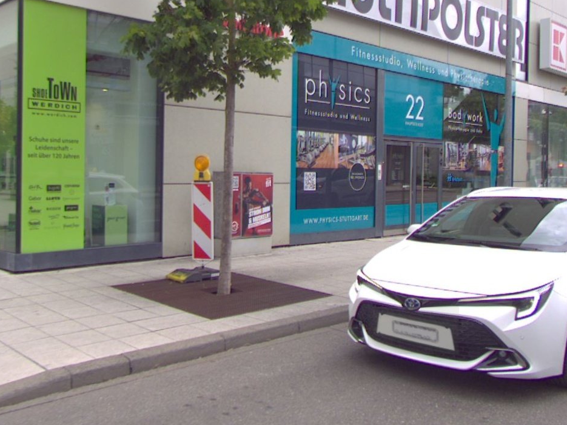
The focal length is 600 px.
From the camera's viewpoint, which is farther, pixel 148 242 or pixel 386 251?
pixel 148 242

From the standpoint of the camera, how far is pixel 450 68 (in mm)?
15726

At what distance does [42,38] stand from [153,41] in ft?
7.25

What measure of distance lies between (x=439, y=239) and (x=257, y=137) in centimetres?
582

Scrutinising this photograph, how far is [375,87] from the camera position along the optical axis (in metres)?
13.4

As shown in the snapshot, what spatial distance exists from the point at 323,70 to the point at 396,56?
8.20ft

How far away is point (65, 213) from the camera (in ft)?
27.3

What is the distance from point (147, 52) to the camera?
6.81m

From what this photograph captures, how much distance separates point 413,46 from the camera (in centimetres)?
1450

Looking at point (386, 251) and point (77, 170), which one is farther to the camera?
point (77, 170)

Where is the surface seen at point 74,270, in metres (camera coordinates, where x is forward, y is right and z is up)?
(8.22, -2.93, -0.78)

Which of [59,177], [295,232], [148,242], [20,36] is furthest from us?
[295,232]

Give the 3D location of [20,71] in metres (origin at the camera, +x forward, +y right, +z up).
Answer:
(7.60, -3.50, 1.79)

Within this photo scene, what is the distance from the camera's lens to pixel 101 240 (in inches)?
359

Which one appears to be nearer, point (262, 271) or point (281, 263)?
point (262, 271)

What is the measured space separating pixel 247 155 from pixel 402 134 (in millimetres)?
5030

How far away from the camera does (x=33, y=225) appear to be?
794 centimetres

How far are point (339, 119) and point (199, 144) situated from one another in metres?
3.88

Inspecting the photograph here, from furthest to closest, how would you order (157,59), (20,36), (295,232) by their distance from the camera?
(295,232), (20,36), (157,59)

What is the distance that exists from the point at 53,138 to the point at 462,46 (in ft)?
38.4

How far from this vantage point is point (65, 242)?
27.4 ft

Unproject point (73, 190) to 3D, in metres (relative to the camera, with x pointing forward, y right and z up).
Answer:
(8.40, -3.03, 0.29)

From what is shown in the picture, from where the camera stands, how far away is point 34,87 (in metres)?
7.82
